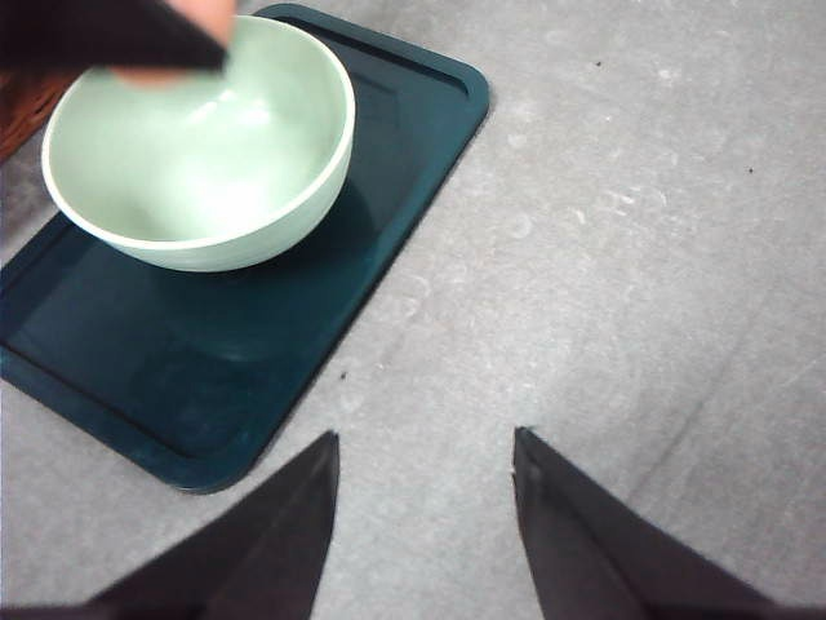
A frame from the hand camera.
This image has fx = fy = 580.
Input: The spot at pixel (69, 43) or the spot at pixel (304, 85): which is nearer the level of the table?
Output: the spot at pixel (304, 85)
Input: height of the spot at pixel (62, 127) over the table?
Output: 6.3cm
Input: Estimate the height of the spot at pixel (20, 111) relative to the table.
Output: 2.0cm
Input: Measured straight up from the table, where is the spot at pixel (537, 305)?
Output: 0.0cm
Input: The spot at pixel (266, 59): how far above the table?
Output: 4.7cm
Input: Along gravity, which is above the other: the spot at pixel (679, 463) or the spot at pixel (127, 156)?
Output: the spot at pixel (127, 156)
